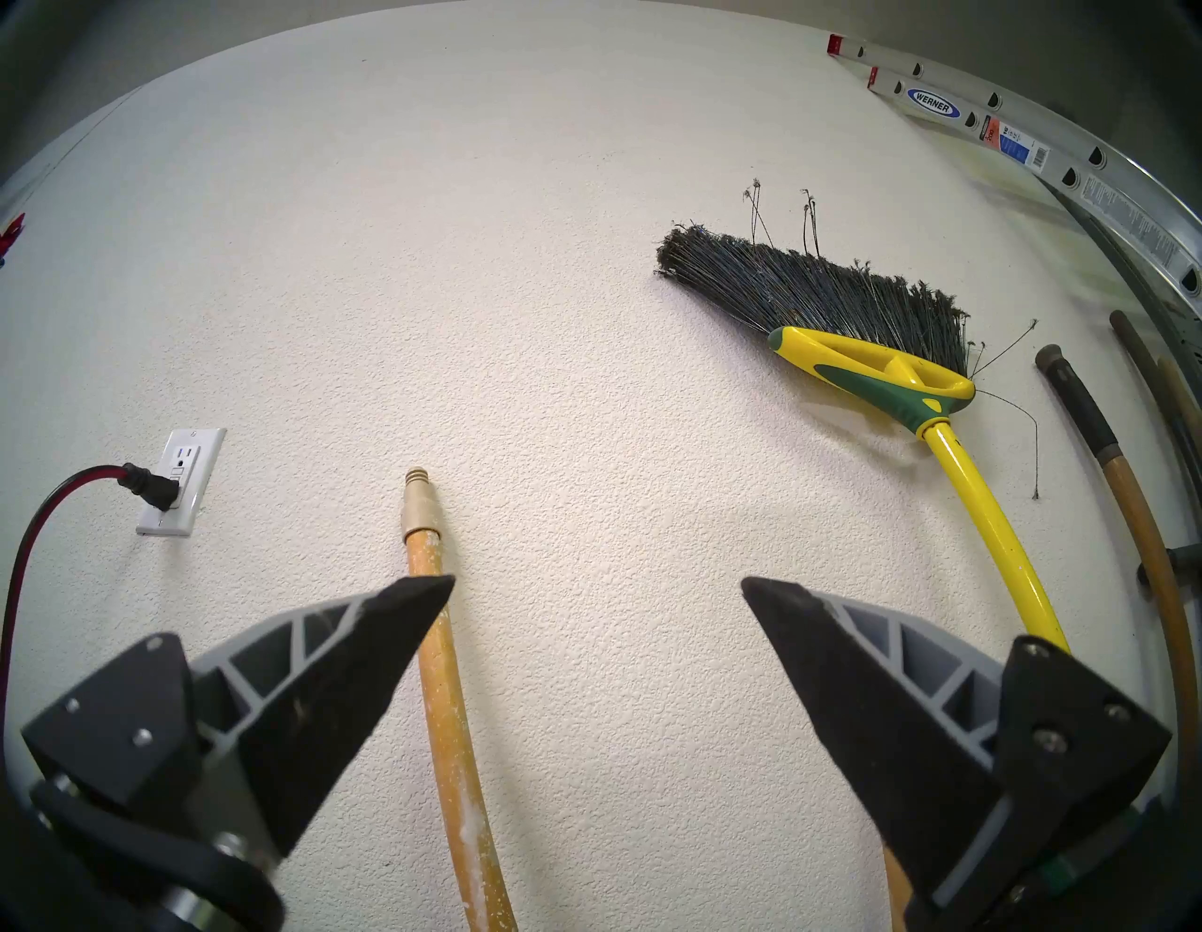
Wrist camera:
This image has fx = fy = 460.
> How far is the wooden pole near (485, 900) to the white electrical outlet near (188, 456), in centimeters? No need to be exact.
46
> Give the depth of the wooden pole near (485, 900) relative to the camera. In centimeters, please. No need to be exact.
19
